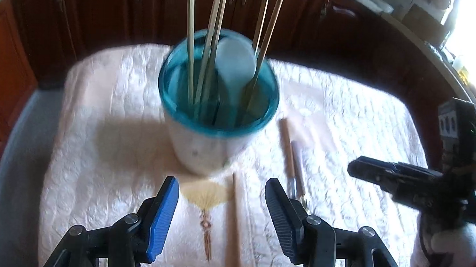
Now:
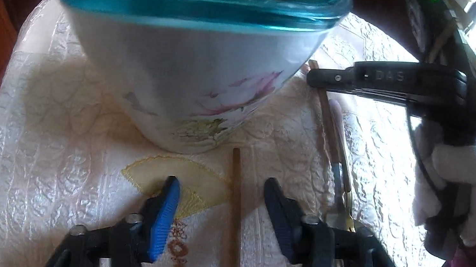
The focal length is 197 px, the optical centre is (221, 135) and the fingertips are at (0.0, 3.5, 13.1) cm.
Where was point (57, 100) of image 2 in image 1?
[124, 143]
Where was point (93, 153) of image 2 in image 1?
[155, 177]
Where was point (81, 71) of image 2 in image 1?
[140, 125]
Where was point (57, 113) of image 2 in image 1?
[126, 152]
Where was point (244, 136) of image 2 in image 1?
[238, 165]
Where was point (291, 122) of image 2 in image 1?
[266, 156]
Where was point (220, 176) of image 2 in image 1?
[226, 187]
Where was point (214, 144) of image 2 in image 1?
[223, 171]
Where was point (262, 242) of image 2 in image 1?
[250, 220]
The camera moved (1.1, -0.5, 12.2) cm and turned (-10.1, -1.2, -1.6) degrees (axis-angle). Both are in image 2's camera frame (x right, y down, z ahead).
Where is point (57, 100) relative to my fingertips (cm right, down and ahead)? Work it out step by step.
Match in image 1: (124, 143)
Lens distortion: too large to triangulate
Estimated depth ≈ 11.9 cm
Right of the camera ≈ -13.6 cm
Down from the camera ≈ -3.0 cm
Offset = (right, down, depth) − fingertips = (-13.6, -3.0, 11.9) − (0.0, 3.5, 13.1) = (-13.6, -6.5, -1.2) cm
Between the fingers? no
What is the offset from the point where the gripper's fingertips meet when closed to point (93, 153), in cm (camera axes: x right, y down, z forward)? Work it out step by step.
Match in image 1: (155, 177)
Lens distortion: too large to triangulate
Estimated depth ≈ 11.4 cm
Right of the camera ≈ -8.7 cm
Down from the camera ≈ 1.2 cm
Offset = (right, down, depth) − fingertips = (-8.7, 1.2, 11.4) − (0.0, 3.5, 13.1) = (-8.7, -2.3, -1.7) cm
Between the fingers? no
